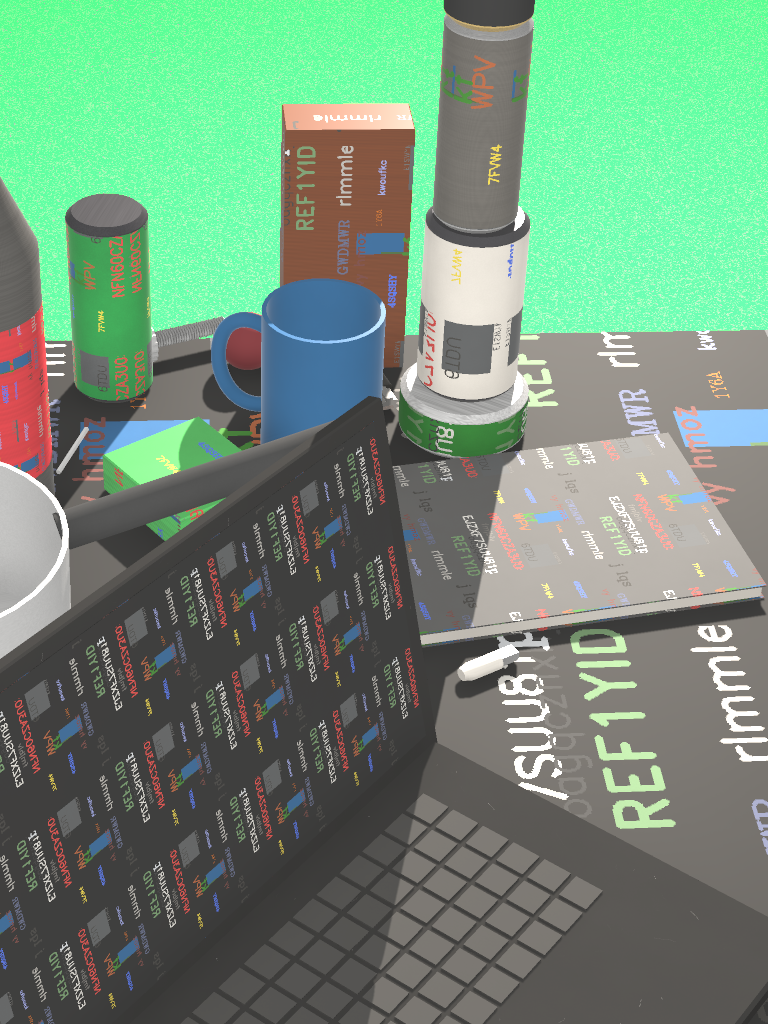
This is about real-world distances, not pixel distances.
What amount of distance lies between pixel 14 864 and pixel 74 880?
4.1 centimetres

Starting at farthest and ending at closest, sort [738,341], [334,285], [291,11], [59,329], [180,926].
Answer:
[291,11], [59,329], [738,341], [334,285], [180,926]

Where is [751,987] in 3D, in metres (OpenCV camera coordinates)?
(0.177, 0.229, 1.023)

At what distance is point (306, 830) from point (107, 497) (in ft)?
0.744

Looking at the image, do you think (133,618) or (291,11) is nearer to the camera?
(133,618)

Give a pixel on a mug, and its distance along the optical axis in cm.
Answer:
(307, 366), 130.8 cm

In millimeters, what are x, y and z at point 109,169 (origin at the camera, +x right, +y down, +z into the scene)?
(-469, -585, 3628)

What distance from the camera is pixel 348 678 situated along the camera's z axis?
3.533 ft

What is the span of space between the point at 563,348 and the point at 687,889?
52.8cm

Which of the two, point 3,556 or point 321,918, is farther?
point 3,556

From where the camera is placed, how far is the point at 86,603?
36.14 inches

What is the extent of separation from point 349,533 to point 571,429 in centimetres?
39.9

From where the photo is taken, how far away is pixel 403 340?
1.459 meters

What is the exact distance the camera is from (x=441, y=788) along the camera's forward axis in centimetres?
112.4

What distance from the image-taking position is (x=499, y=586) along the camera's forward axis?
126.6cm

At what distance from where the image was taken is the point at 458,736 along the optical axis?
3.853ft

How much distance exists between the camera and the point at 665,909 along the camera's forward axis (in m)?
1.061

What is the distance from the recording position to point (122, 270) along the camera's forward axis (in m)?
1.361
